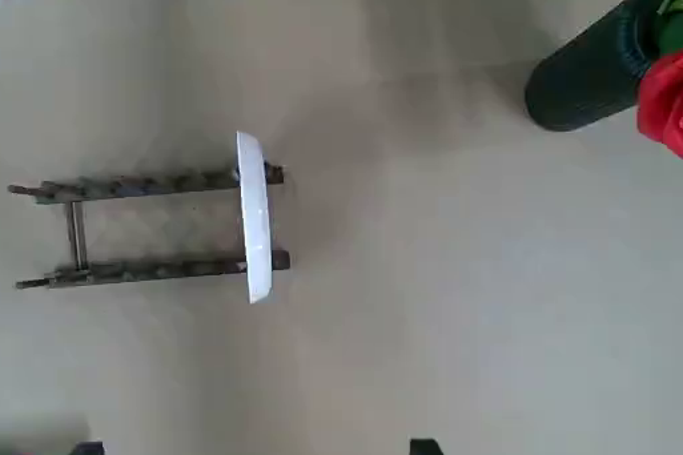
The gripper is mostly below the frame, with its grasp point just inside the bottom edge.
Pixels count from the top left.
Looking through the camera, the plate at (254, 216) is about 0.48 m away.
To aim the arm at the plate at (254, 216), jog it 0.03 m left and 0.06 m up.
